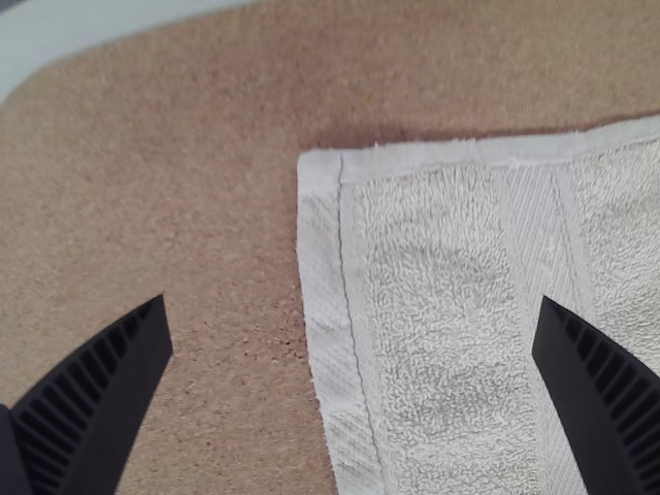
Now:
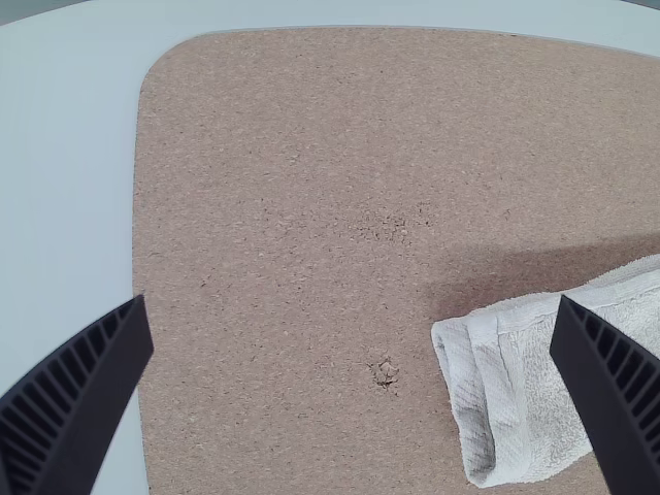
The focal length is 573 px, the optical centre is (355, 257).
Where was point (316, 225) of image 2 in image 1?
[217, 347]
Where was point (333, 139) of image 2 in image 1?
[225, 196]
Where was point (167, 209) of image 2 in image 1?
[24, 341]
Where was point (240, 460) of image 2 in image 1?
out of view
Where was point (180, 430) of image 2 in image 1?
out of view
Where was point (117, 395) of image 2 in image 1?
on the gripper
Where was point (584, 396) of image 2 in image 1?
on the gripper
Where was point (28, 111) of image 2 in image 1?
out of view
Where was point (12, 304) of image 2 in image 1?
out of view
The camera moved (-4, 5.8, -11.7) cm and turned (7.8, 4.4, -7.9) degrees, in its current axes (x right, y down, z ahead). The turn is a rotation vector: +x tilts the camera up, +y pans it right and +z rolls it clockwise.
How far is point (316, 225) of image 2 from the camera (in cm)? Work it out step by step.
In image 1: (217, 347)
Lens distortion: small
With the camera's turn undone = (217, 347) rotated by (-7.8, -4.4, 7.9) degrees = (147, 408)
Disparity in y = 408 - 225 = 183 px
Pixels from centre = 408 - 257 = 151 px
Depth = (focal length * move down - pixels from centre * move ahead) / disparity = (573 * 5.8 - 151 * (-11.7)) / 183 = (3323.4 - (-1766.7)) / 183 = 5090.1 / 183 = 27.8 cm
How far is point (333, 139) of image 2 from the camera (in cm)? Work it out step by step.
In image 1: (225, 196)
Lens distortion: small
With the camera's turn undone = (225, 196) rotated by (-7.8, -4.4, 7.9) degrees = (183, 253)
Disparity in x = 183 - 333 = -150 px
Pixels from centre = 183 - 355 = -172 px
Depth = (focal length * move right - pixels from centre * move ahead) / disparity = (573 * (-4) - (-172) * (-11.7)) / (-150) = (-2292 - 2012.4) / (-150) = -4304.4 / (-150) = 28.7 cm
